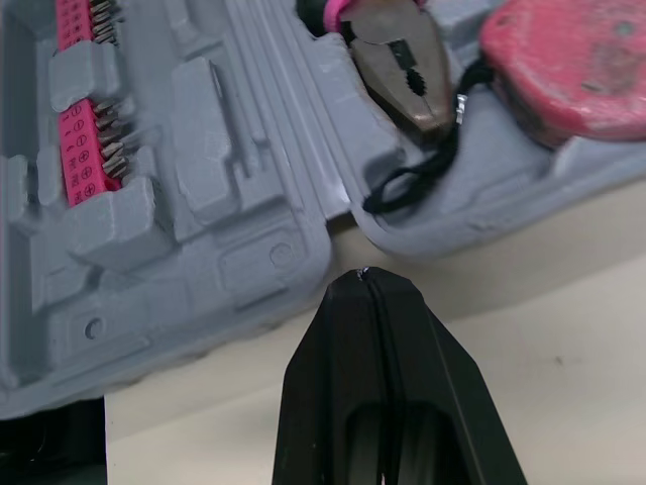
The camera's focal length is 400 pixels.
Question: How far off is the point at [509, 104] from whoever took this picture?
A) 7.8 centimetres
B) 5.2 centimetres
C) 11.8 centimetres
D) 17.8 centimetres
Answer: C) 11.8 centimetres

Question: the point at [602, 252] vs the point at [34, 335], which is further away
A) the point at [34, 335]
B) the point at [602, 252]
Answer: A) the point at [34, 335]

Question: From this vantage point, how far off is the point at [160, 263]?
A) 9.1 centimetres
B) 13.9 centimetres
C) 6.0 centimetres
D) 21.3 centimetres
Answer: B) 13.9 centimetres

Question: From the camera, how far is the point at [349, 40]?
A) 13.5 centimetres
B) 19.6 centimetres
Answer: A) 13.5 centimetres

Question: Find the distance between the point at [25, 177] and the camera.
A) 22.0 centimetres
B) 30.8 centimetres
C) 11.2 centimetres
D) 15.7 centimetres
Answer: D) 15.7 centimetres

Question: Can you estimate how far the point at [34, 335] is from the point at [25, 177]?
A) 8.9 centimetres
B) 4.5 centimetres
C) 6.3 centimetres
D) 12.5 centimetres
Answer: C) 6.3 centimetres

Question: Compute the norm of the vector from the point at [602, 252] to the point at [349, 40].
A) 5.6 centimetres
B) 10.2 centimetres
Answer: B) 10.2 centimetres

